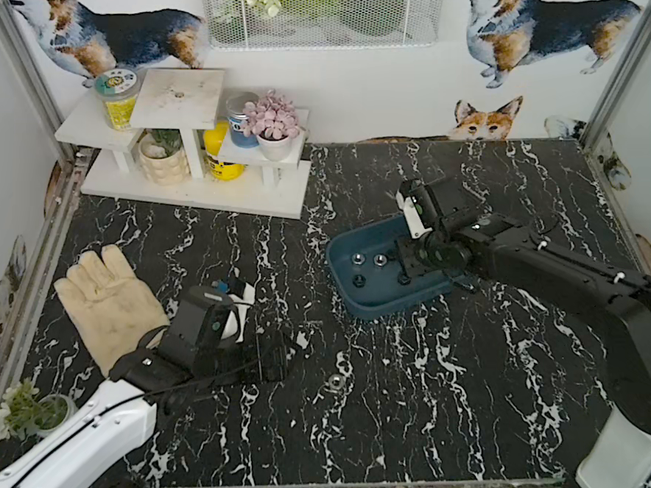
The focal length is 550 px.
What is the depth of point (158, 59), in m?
1.098
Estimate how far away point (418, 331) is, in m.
0.955
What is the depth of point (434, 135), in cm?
127.7
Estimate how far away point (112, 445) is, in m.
0.526
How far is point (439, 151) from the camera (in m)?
1.248
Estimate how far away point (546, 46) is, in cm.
110.6
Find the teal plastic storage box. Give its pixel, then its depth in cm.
(367, 270), 103.0 cm
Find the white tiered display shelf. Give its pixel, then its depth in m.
(178, 151), 1.108 m
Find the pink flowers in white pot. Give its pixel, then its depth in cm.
(272, 119), 91.5 cm
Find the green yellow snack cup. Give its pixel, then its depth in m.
(118, 87), 0.994 m
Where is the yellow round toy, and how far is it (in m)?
(214, 138), 1.071 m
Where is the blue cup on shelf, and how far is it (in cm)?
(236, 101), 98.5 cm
